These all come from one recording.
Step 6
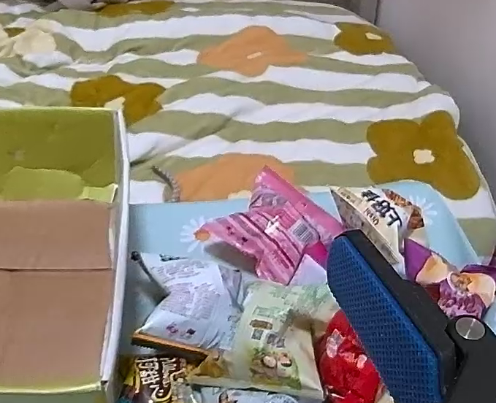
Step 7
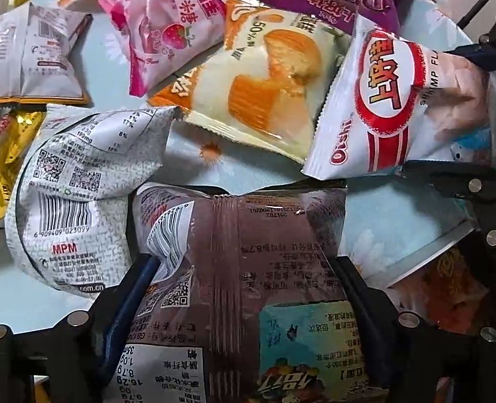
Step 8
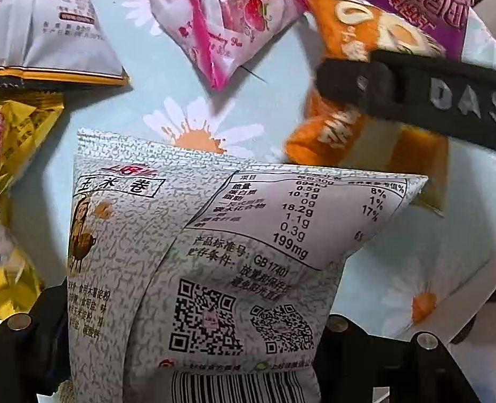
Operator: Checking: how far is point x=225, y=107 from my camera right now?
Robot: 0.165 m
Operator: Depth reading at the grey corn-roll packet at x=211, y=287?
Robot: 0.067 m
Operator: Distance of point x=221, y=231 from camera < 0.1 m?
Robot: Yes
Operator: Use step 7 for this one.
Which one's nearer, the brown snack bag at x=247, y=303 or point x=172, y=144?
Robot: The brown snack bag at x=247, y=303
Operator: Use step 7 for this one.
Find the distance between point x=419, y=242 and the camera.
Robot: 0.168 m
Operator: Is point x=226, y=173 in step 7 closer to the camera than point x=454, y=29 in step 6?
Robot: Yes
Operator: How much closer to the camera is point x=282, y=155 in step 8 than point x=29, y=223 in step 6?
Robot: 0.298 m
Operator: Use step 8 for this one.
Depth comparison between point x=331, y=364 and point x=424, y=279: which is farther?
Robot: Point x=424, y=279
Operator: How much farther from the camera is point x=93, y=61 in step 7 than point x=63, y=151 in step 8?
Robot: 0.069 m
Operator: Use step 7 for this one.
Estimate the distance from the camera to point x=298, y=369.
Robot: 0.072 m
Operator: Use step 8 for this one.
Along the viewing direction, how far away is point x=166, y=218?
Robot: 0.074 m
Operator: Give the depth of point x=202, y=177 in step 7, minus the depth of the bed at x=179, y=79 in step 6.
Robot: -0.889 m
